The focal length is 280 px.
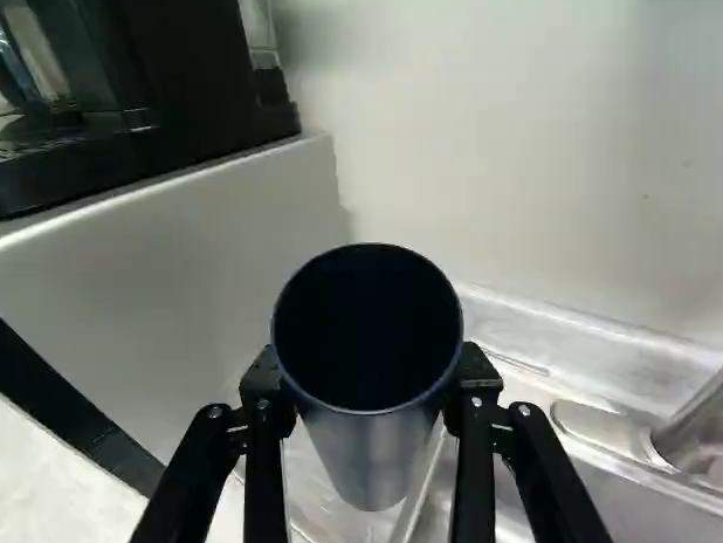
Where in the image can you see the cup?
(370, 456)

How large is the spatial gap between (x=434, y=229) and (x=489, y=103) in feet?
0.59

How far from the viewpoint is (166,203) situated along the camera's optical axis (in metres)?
0.22

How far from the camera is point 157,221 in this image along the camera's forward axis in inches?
8.70

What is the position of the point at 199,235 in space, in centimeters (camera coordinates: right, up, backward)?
(-14.4, 3.1, -25.2)

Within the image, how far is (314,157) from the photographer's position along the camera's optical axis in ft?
1.16

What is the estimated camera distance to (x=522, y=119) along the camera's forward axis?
31.8 cm

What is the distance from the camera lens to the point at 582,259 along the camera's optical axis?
35.5 cm

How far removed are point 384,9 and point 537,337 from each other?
0.48 meters

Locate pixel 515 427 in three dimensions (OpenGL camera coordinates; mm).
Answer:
(63, -64, -110)

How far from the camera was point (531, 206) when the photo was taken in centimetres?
35.6

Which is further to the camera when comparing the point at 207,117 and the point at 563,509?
the point at 207,117

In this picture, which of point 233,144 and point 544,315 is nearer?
point 233,144

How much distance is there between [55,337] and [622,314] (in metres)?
0.58

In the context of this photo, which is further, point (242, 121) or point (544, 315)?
point (544, 315)

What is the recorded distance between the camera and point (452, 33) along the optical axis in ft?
1.02

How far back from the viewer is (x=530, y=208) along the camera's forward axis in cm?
35.9

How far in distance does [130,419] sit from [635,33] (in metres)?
0.56
